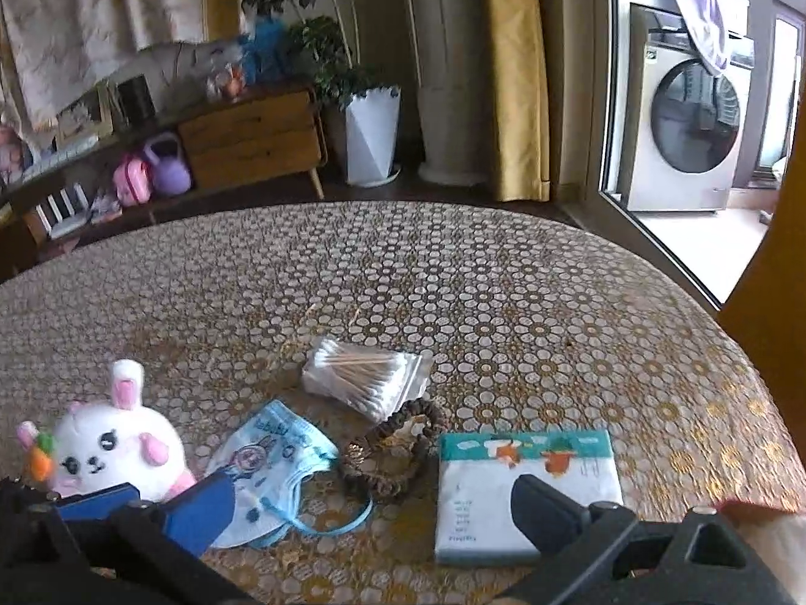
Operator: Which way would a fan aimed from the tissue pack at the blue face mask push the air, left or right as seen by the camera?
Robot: Left.
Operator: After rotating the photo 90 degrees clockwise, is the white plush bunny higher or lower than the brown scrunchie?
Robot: Higher.
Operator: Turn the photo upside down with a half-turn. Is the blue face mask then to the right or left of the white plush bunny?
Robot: Left.
